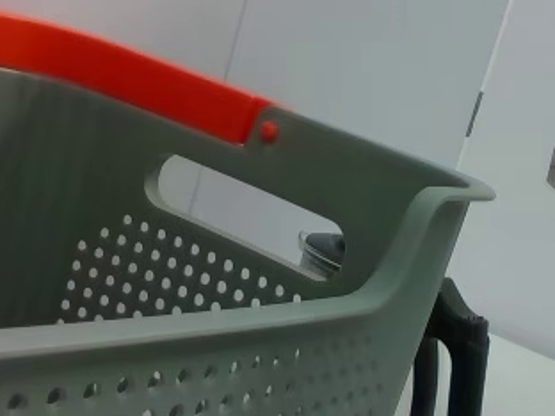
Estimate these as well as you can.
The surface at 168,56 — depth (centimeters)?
61.9 cm
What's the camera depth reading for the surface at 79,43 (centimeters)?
51.5 cm
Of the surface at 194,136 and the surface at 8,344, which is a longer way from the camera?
the surface at 194,136
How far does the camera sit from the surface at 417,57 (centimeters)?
85.5 cm
